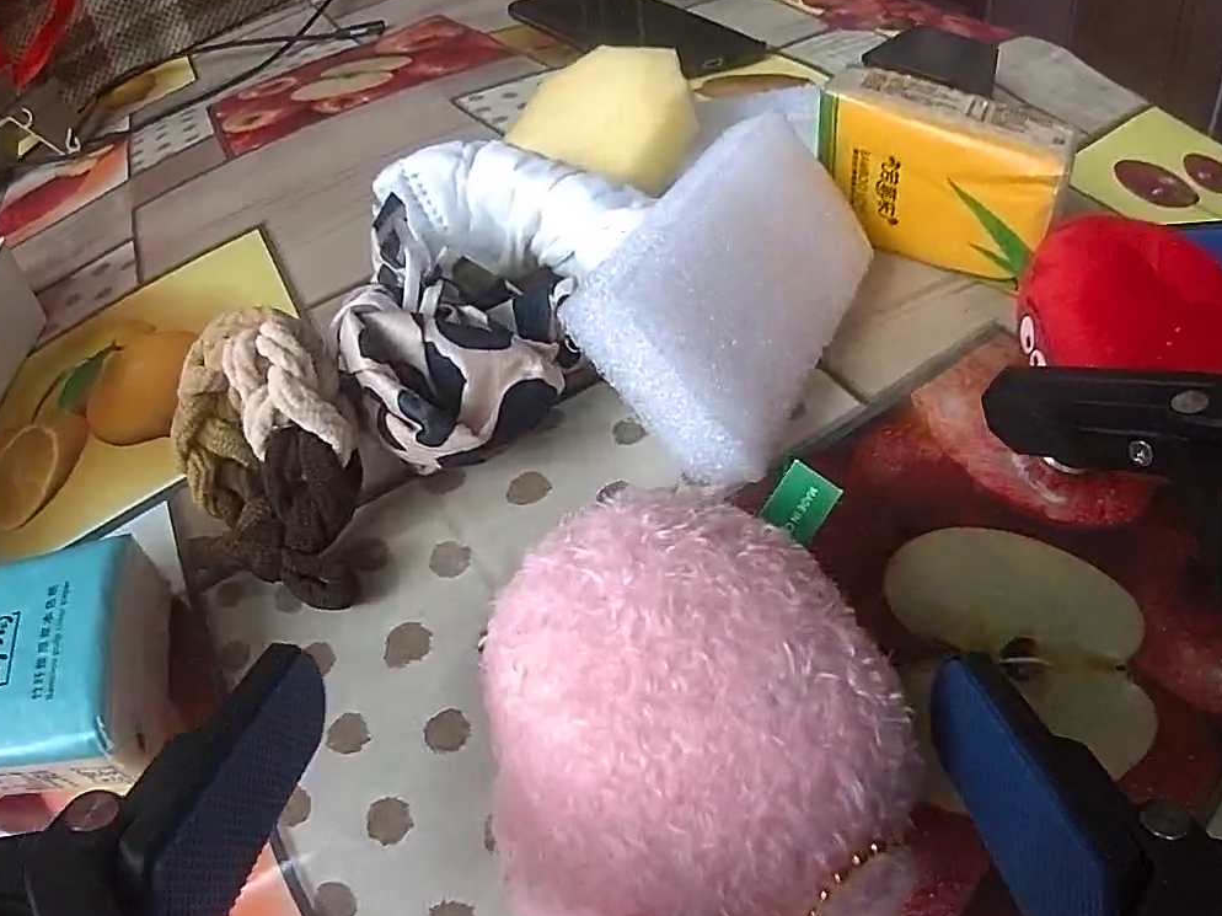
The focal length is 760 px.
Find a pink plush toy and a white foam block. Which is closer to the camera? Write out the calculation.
Pink plush toy: at (700, 724), depth ≈ 8.6 cm
White foam block: at (713, 314), depth ≈ 14.9 cm
Comparison: 8.6 < 14.9
Answer: pink plush toy
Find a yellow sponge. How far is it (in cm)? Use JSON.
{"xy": [618, 113], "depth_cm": 20.8}
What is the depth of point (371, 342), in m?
0.15
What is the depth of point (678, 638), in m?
0.09
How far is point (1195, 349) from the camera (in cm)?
12.2
